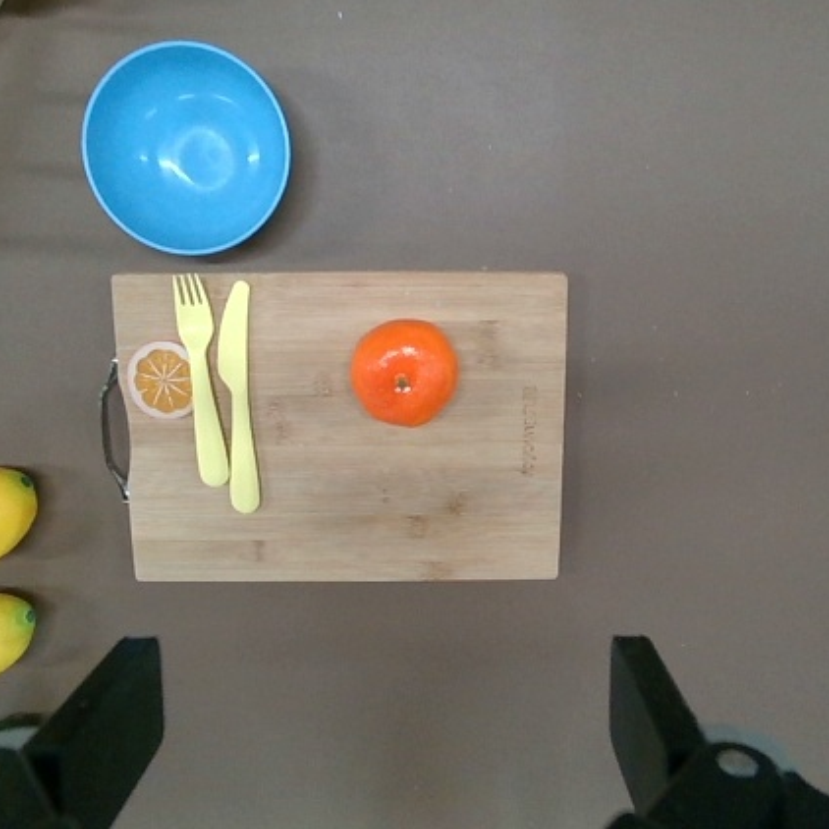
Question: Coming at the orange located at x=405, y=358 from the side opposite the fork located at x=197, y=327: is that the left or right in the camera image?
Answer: right

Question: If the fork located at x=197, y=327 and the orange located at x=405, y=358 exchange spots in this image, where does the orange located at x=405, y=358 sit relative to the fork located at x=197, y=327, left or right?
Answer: left

